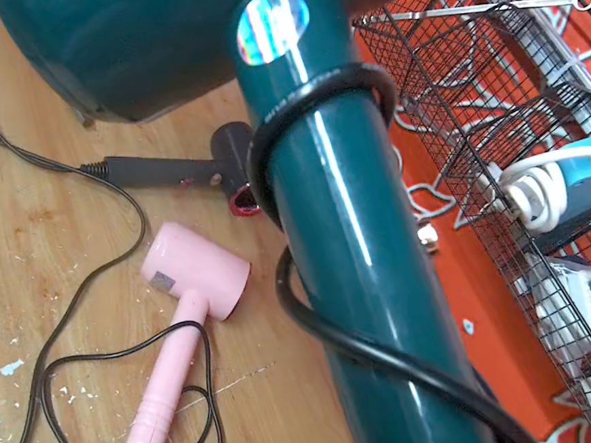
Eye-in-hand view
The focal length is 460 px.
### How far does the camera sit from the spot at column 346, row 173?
11.1 centimeters.

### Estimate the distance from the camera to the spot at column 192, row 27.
13.0 centimeters.

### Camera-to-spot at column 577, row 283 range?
39.6 centimeters.

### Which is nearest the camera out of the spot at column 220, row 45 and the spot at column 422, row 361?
The spot at column 422, row 361.

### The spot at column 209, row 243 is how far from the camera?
52.4 centimeters.

